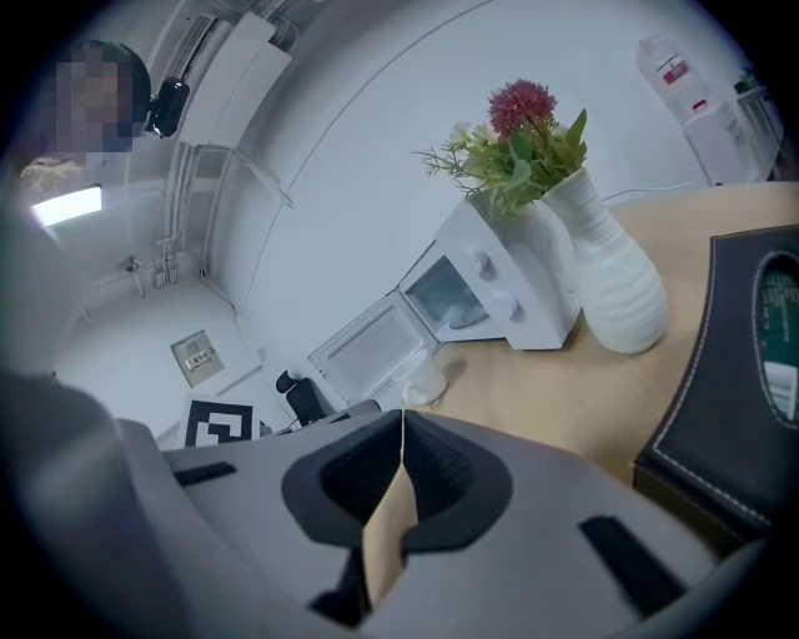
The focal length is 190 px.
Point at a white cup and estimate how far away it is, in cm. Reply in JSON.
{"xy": [422, 382], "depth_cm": 36.9}
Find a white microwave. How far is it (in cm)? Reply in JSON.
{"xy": [481, 282], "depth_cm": 27.4}
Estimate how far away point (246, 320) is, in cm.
201.8
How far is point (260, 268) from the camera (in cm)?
155.9
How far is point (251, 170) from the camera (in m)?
1.13
